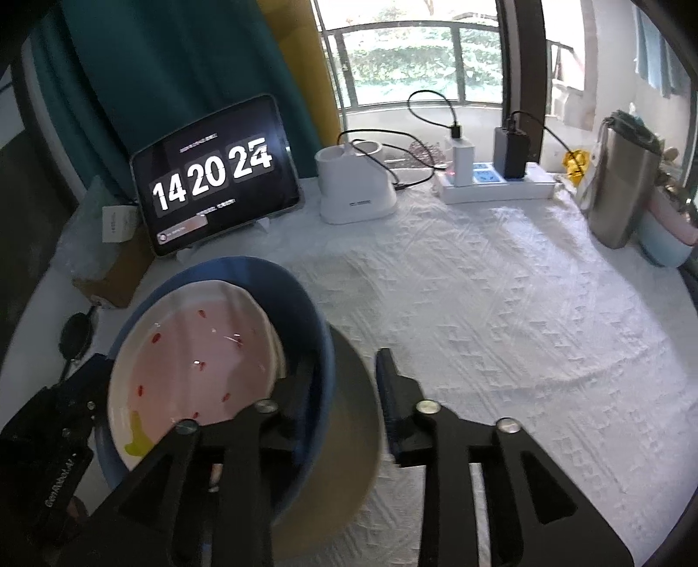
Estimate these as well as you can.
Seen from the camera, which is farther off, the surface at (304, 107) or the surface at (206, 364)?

the surface at (304, 107)

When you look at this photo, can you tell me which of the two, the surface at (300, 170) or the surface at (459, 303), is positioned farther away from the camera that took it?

the surface at (300, 170)

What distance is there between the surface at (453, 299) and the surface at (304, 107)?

12.3 inches

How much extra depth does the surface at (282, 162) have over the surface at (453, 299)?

4.0 inches

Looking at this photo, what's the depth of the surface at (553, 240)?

9.8 inches

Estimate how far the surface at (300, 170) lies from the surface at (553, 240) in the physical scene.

15.0 inches

